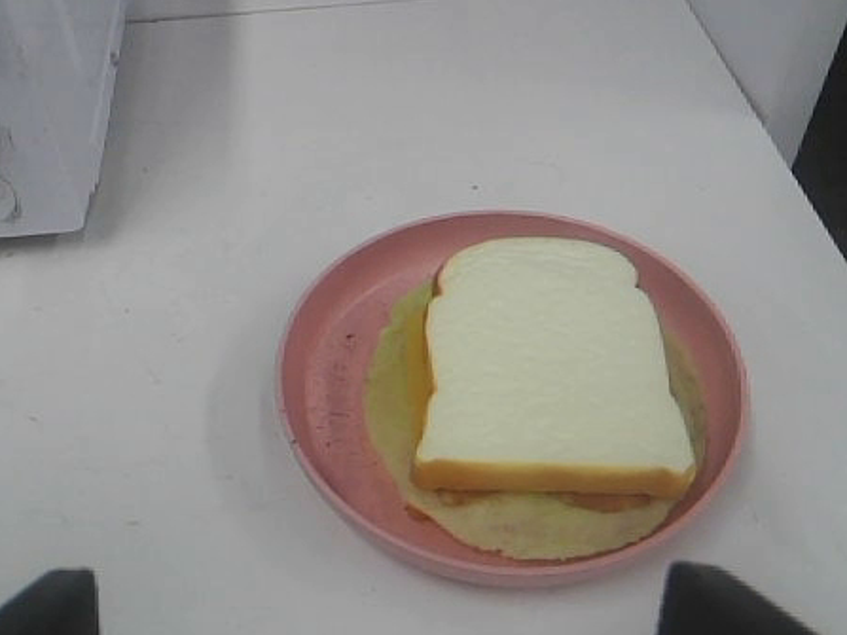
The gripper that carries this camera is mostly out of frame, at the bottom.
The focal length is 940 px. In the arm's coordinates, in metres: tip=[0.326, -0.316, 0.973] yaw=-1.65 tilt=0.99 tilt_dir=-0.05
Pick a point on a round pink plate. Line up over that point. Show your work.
Round pink plate: pixel (323, 376)
Going straight down, the gripper lands: below the image
Offset right in the image ≈ -0.029 m
Offset up in the image ≈ 0.222 m
Image right, in the arm's axes = (cos(yaw), sin(yaw)) = (cos(-1.65), sin(-1.65)) = (-0.079, -0.997)
Image up, in the arm's axes = (-sin(yaw), cos(yaw)) = (0.997, -0.079)
Move = offset right * image right + offset up * image up = -0.029 * (-0.079, -0.997) + 0.222 * (0.997, -0.079) = (0.224, 0.011) m
New position = tip + move = (0.326, -0.316) + (0.224, 0.011) = (0.550, -0.305) m
Length of the move = sqrt(0.224^2 + 0.011^2) = 0.224 m
Lined up already (within 0.02 m)? 0.224 >= 0.02, so no
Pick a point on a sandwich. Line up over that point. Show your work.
Sandwich: pixel (548, 368)
Going straight down, the gripper lands: below the image
Offset right in the image ≈ 0.069 m
Offset up in the image ≈ 0.192 m
Image right, in the arm's axes = (cos(yaw), sin(yaw)) = (cos(-1.65), sin(-1.65)) = (-0.079, -0.997)
Image up, in the arm's axes = (-sin(yaw), cos(yaw)) = (0.997, -0.079)
Move = offset right * image right + offset up * image up = 0.069 * (-0.079, -0.997) + 0.192 * (0.997, -0.079) = (0.186, -0.084) m
New position = tip + move = (0.326, -0.316) + (0.186, -0.084) = (0.512, -0.400) m
Length of the move = sqrt(0.186^2 + (-0.084)^2) = 0.204 m
Lined up already (within 0.02 m)? 0.204 >= 0.02, so no
